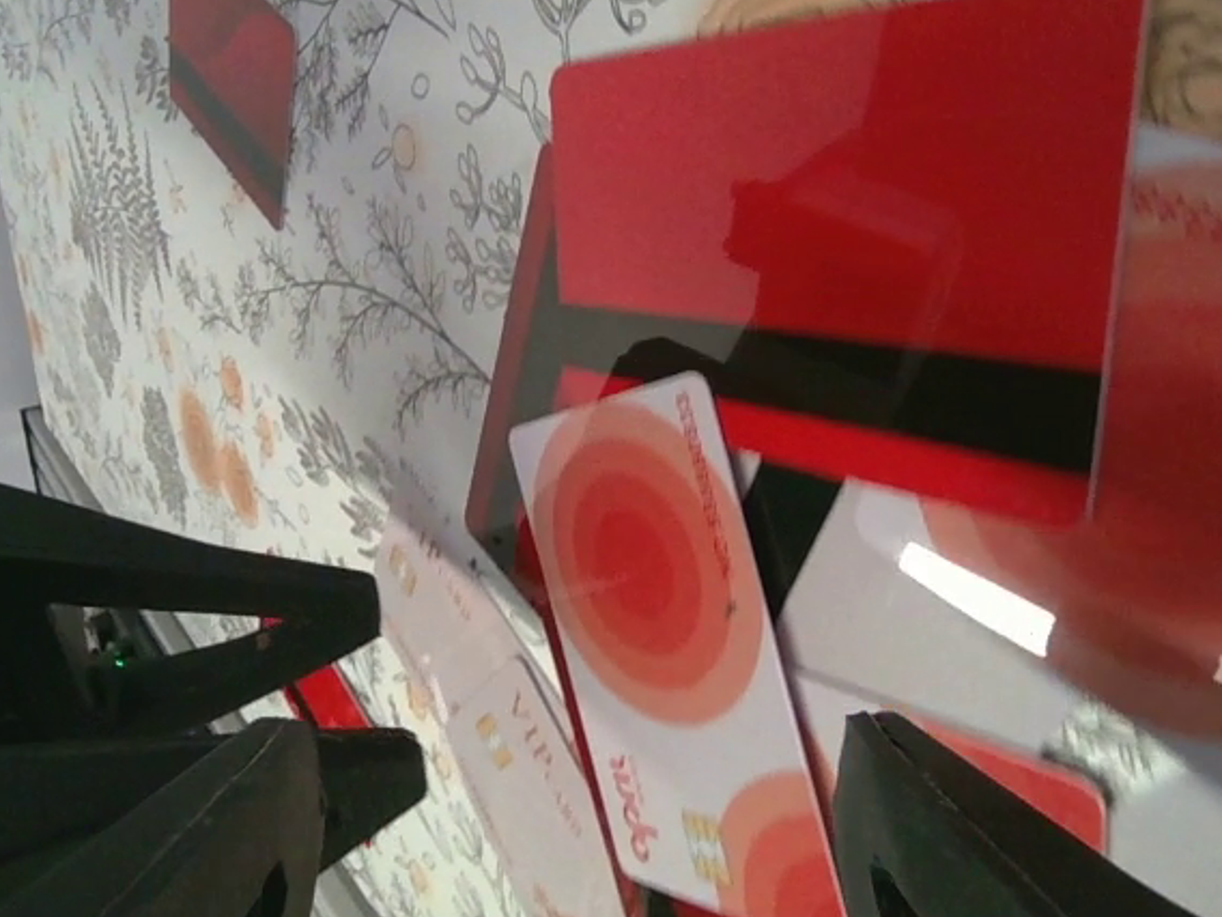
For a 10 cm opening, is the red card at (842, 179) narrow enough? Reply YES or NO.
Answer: YES
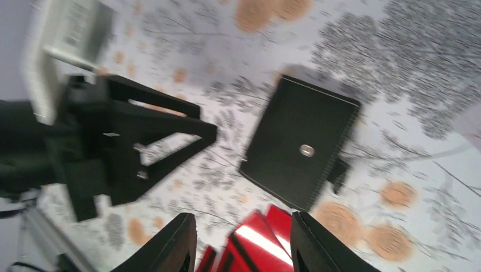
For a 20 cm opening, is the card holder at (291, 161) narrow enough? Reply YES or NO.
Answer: YES
